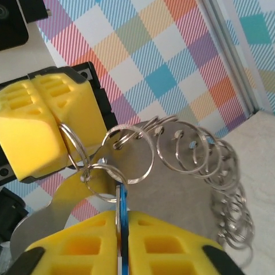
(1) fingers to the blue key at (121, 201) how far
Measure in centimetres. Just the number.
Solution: 1.5
